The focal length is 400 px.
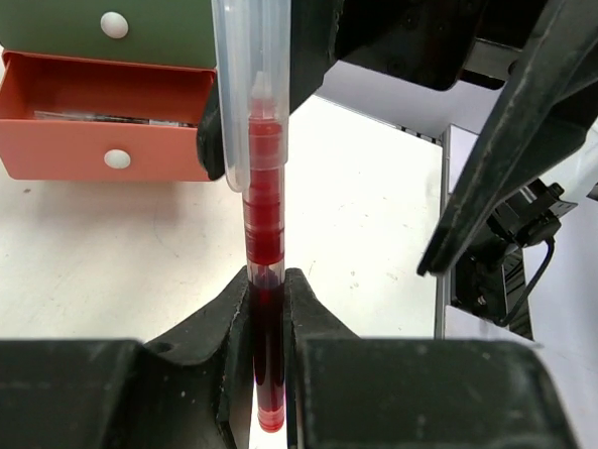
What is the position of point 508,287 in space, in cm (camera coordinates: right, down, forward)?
(27.7, 8.3, 52.7)

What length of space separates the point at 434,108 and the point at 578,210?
301 millimetres

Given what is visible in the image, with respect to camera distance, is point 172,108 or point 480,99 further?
point 480,99

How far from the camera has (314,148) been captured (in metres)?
0.597

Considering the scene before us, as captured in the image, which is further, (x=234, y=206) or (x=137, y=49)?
(x=234, y=206)

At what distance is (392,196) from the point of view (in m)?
0.578

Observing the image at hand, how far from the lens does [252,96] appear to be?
0.275 ft

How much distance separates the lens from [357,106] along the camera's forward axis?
0.750m

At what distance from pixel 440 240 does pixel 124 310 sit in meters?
0.365

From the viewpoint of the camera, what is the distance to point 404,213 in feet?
1.848

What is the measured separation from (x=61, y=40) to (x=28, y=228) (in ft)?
0.616

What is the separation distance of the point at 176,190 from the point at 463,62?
405mm

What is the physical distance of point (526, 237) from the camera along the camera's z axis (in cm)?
45.0

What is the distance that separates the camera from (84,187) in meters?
0.444

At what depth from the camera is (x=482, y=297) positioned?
0.497 meters

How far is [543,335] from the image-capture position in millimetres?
497

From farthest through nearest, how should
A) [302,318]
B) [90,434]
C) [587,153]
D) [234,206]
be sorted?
[234,206] > [587,153] > [302,318] > [90,434]

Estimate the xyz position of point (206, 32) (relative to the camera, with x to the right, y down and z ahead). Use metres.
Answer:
(-0.085, -0.175, 0.360)

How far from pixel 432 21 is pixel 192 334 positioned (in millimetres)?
114

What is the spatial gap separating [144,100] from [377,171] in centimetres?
34.2

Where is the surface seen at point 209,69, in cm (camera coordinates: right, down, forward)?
(-8.9, -15.4, 39.2)

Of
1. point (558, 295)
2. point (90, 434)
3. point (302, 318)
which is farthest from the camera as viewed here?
point (558, 295)
